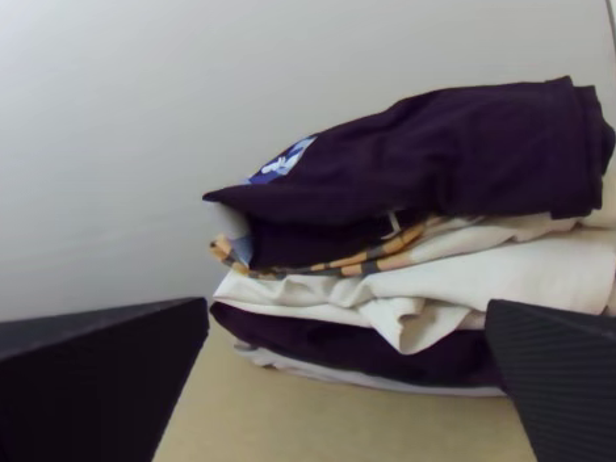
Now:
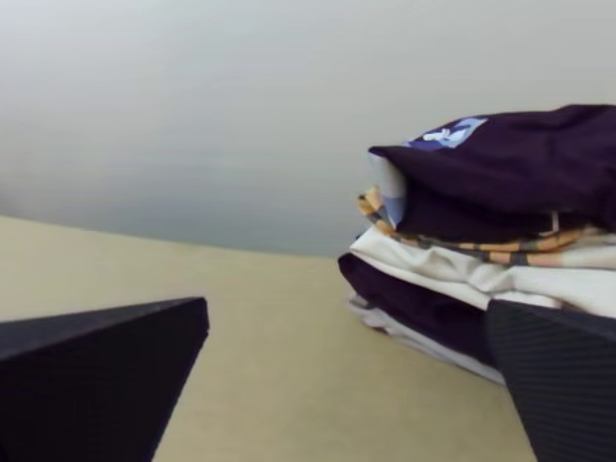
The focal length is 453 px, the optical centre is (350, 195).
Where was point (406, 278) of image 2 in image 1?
[273, 313]
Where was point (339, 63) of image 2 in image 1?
[183, 115]
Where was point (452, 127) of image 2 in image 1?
[287, 154]
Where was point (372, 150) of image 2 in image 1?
[206, 197]
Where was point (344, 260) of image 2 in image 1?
[215, 309]
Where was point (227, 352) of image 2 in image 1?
hidden
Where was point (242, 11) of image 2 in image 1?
[83, 84]
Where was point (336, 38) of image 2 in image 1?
[175, 91]
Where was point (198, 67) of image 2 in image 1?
[55, 150]
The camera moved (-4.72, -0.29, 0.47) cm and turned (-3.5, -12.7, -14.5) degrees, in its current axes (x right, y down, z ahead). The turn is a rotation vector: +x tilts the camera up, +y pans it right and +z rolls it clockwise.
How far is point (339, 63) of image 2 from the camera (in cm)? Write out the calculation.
Match in image 1: (183, 115)
Lens distortion: too large to triangulate
Estimated depth ≈ 65.8 cm
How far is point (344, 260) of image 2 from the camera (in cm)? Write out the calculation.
Match in image 1: (215, 309)
Lens distortion: too large to triangulate
Estimated depth ≈ 40.3 cm
